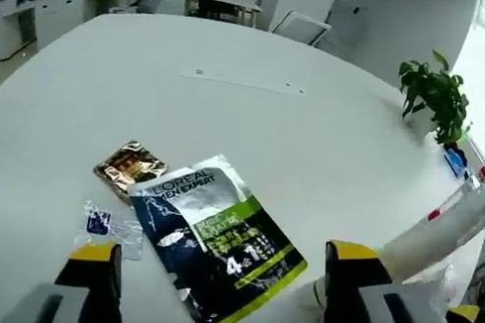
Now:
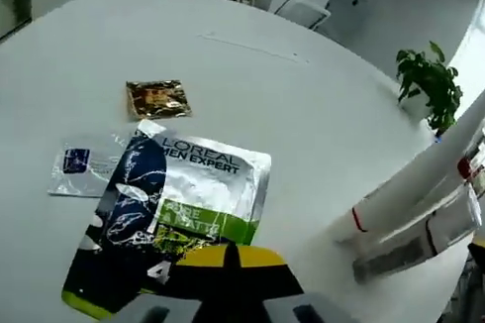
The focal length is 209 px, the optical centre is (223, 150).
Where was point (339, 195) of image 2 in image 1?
[314, 256]
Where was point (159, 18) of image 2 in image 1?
[148, 56]
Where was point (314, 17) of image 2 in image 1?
[314, 32]
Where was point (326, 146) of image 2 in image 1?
[308, 200]
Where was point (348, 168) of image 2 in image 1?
[332, 222]
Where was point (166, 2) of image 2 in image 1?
[159, 32]
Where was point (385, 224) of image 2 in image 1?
hidden
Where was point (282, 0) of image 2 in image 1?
[281, 17]
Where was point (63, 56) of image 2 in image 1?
[52, 110]
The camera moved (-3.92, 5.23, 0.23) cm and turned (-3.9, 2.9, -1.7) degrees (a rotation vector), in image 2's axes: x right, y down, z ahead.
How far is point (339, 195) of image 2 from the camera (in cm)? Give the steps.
In image 1: (314, 256)
Lens distortion: too large to triangulate
Depth ~ 19.2 cm
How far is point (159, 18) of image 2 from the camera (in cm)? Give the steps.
In image 1: (148, 56)
Lens distortion: too large to triangulate
Depth ~ 38.5 cm
